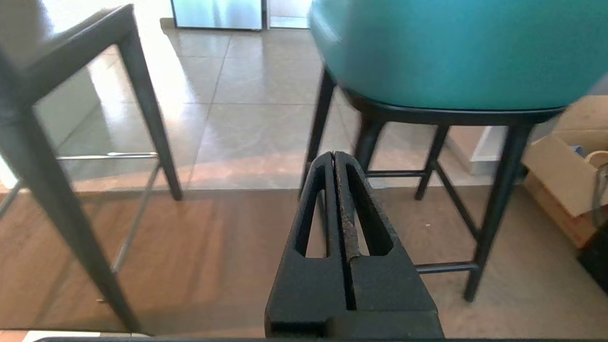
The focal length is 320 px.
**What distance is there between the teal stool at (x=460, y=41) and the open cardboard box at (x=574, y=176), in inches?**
33.0 in

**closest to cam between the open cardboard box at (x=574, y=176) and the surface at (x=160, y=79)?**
the open cardboard box at (x=574, y=176)

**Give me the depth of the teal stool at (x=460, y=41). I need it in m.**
0.347 m

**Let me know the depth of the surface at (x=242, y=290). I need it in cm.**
80.7 cm

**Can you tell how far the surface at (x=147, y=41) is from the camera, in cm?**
212.3 cm

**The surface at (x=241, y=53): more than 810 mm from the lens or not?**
yep

